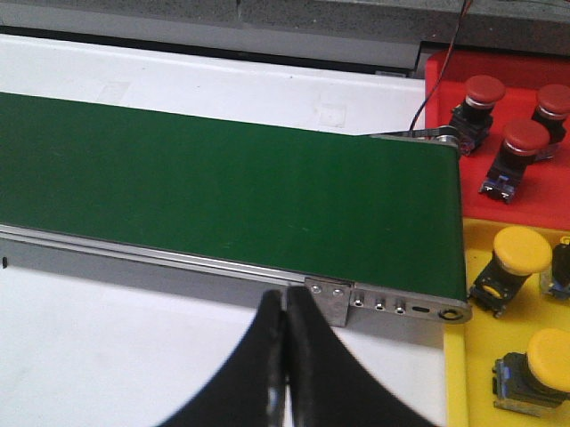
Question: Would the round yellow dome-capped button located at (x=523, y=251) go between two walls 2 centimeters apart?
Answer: No

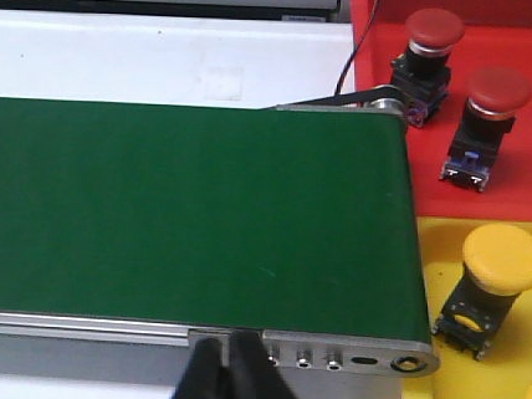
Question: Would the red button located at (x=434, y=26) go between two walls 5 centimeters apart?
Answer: Yes

